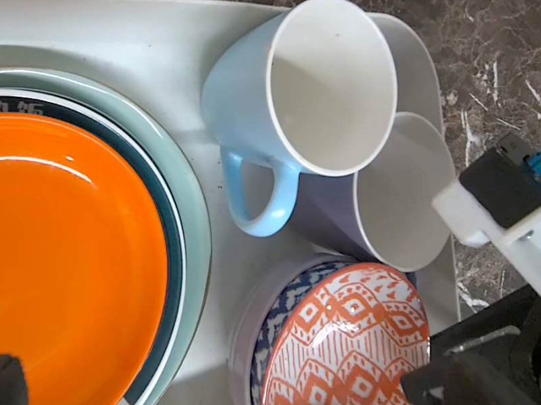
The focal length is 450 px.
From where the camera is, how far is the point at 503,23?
0.472 meters

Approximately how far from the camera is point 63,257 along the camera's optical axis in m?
0.223

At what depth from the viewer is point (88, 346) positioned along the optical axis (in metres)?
0.234

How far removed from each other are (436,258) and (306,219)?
0.094m

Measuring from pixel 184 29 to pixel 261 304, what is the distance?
0.494ft

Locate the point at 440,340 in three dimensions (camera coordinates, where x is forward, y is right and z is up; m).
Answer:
(0.295, 0.100, -0.074)

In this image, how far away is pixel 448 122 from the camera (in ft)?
1.420

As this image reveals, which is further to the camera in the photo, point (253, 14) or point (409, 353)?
point (409, 353)

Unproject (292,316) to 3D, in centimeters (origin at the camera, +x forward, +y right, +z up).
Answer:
(24.9, 1.0, -5.4)

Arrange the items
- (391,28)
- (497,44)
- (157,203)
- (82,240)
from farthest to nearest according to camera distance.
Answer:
(497,44)
(391,28)
(157,203)
(82,240)

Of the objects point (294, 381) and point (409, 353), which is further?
point (409, 353)

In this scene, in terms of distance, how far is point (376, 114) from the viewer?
0.244 metres

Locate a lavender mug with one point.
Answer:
[395, 199]

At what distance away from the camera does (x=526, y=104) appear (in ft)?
1.637

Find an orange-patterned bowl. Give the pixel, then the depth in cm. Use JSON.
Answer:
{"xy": [340, 371], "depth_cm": 27.1}

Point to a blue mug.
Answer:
[291,100]

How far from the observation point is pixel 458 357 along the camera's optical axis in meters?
0.100

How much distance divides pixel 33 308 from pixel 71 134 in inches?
3.16

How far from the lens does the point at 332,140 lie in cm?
25.0

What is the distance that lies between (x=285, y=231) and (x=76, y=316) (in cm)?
15.7
